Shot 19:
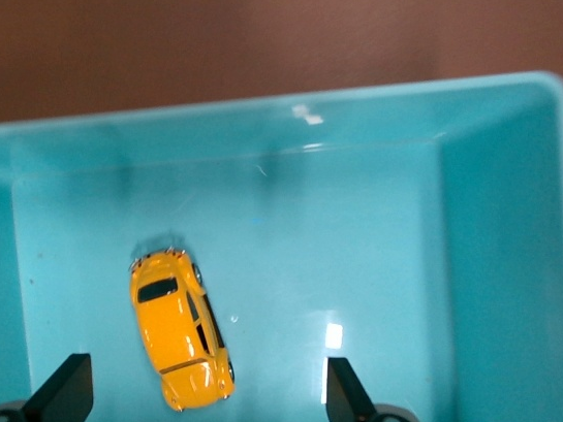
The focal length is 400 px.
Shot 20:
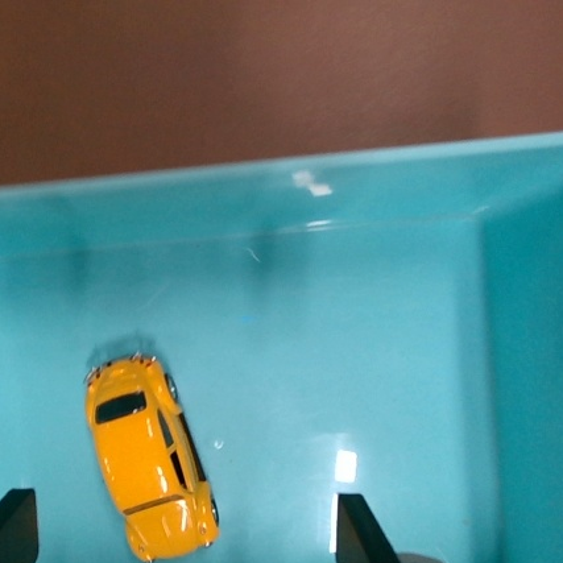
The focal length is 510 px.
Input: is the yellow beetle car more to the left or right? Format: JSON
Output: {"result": "left"}
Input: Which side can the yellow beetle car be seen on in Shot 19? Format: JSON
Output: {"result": "left"}
